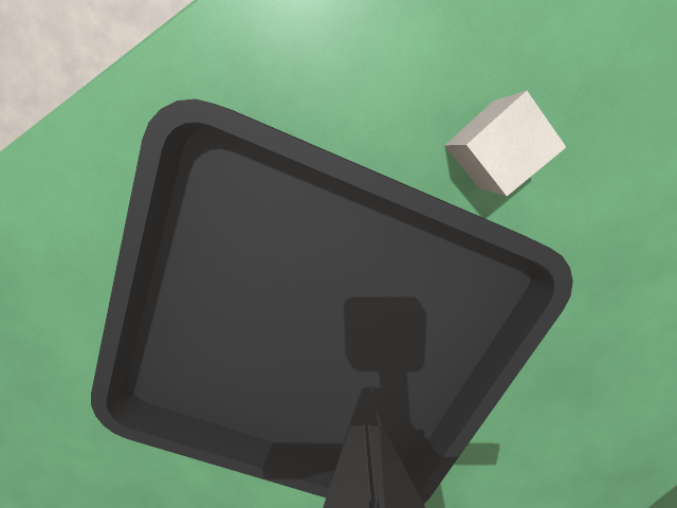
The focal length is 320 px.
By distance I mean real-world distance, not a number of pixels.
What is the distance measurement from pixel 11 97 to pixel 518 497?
45.24 inches

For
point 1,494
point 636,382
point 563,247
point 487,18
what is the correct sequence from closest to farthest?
1. point 487,18
2. point 563,247
3. point 636,382
4. point 1,494

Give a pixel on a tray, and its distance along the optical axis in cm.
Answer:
(308,307), 16.6 cm

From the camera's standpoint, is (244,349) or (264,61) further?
(244,349)

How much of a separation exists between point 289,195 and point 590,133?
0.451 ft

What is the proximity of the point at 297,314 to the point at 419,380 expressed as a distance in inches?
3.11

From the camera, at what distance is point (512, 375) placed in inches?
6.17

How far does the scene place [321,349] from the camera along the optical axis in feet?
0.57

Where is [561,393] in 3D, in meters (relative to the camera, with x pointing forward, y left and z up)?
(0.185, -0.130, -0.081)

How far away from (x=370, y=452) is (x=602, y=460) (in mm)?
202

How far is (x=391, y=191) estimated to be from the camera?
0.13 meters

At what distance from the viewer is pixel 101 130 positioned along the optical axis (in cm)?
14.2

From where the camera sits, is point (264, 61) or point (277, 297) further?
point (277, 297)

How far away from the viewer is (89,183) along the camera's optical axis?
0.15 meters

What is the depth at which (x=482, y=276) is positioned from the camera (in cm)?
15.9

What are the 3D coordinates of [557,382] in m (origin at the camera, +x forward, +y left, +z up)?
(0.183, -0.126, -0.074)

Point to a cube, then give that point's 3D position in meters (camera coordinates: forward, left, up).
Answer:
(506, 144), at (0.118, -0.062, 0.041)

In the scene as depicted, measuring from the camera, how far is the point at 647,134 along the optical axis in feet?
0.46

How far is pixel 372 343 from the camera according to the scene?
172mm
